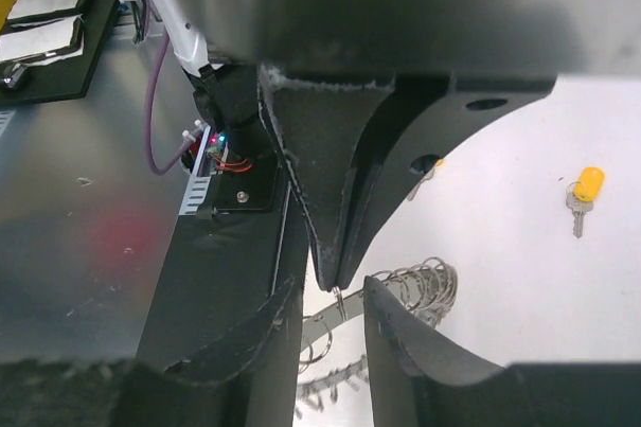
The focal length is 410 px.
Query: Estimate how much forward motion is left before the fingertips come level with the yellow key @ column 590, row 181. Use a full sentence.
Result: The approach-axis offset between the TCP and the yellow key @ column 590, row 181 is 0.241 m.
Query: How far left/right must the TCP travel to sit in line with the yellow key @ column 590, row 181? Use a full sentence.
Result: The lateral shift required before the jaws line up with the yellow key @ column 590, row 181 is 0.269 m right.
